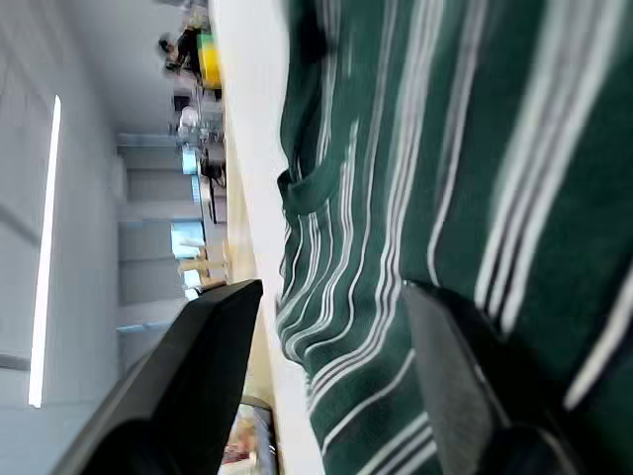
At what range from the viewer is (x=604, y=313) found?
0.063 metres

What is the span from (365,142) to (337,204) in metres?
0.041

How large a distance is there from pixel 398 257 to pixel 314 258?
0.094 meters

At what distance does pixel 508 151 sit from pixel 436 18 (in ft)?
0.163

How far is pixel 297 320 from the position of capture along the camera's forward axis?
207mm

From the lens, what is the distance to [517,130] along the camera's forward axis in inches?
2.93

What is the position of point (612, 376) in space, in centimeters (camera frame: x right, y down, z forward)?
(6.0, 2.4, 6.1)

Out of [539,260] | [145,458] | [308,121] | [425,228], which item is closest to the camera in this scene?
[145,458]

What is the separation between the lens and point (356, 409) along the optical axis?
0.117 meters

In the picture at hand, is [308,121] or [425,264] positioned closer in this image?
[425,264]

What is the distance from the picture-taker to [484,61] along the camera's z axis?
3.10 inches

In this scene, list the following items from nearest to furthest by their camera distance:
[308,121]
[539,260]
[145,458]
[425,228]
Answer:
[145,458], [539,260], [425,228], [308,121]

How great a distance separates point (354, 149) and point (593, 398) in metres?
0.125

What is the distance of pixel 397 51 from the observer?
10.9cm

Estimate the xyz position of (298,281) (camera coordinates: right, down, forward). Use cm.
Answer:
(-1.9, 1.7, 22.1)

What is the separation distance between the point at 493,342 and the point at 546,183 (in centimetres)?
3.9

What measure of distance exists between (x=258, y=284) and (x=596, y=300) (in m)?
0.087

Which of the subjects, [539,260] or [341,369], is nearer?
[539,260]

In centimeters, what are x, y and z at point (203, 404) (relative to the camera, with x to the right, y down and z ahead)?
(-2.5, 3.0, 6.2)

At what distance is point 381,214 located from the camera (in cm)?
12.8

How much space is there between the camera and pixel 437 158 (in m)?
0.096

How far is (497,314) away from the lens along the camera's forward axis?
7.9 centimetres

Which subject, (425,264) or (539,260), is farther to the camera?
(425,264)
